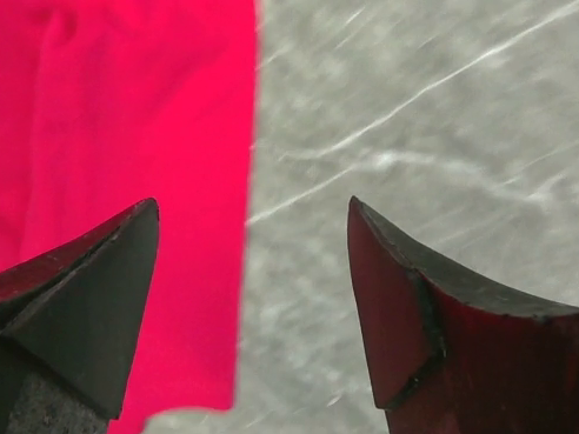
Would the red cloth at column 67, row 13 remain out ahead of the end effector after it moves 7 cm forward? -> Yep
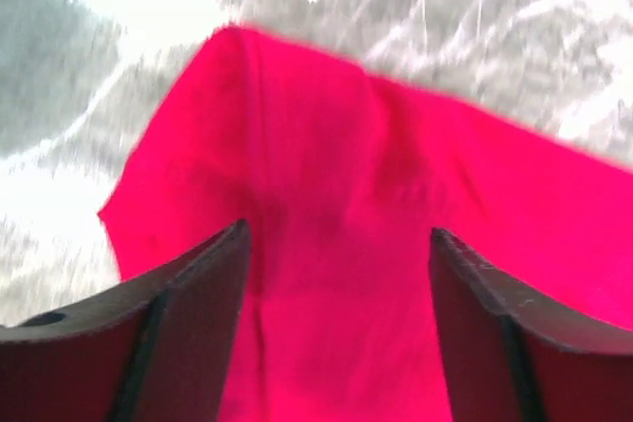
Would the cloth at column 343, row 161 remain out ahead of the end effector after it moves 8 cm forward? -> Nope
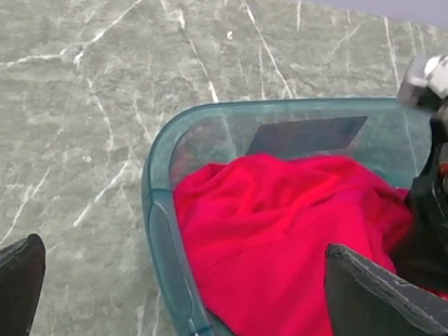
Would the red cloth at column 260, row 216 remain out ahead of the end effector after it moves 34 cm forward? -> Nope
